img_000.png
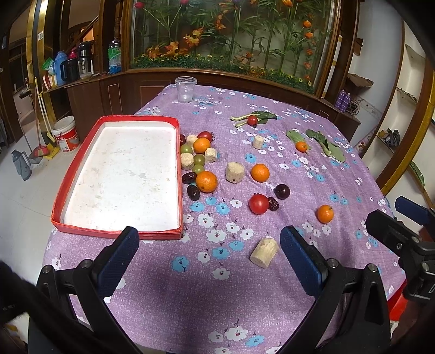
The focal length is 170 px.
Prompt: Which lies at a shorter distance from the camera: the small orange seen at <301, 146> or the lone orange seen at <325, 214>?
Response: the lone orange

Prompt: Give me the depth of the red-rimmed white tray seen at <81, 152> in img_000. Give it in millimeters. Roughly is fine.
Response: about 263 millimetres

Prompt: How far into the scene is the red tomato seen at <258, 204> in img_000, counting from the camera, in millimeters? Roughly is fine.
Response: about 252 millimetres

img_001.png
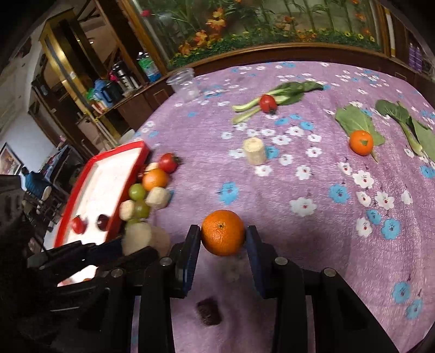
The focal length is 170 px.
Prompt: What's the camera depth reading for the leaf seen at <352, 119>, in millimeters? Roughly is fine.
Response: about 178 millimetres

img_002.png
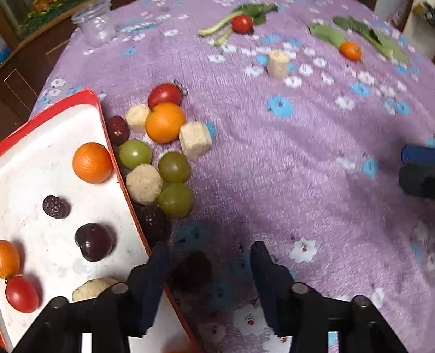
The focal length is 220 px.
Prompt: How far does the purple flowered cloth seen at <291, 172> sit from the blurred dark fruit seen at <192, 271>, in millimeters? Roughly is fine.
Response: about 107 millimetres

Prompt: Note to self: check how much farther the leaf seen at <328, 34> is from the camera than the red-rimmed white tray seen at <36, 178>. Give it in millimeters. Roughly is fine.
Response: about 97 millimetres

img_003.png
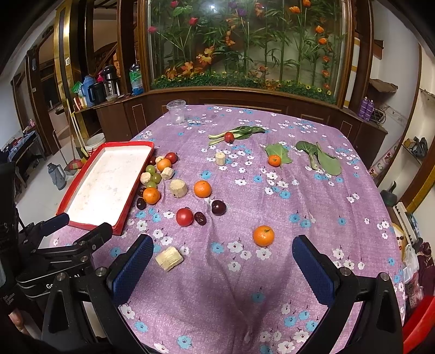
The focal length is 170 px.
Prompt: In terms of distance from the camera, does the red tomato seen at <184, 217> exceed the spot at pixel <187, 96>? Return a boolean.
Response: false

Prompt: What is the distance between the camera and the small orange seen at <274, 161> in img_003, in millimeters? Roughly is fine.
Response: about 411 millimetres

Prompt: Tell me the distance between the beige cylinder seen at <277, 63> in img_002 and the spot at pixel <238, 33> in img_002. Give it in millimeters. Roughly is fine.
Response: about 125 millimetres

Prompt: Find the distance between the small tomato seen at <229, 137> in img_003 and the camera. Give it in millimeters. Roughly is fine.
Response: about 495 millimetres

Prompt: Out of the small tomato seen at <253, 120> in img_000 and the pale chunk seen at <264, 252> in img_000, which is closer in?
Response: the pale chunk

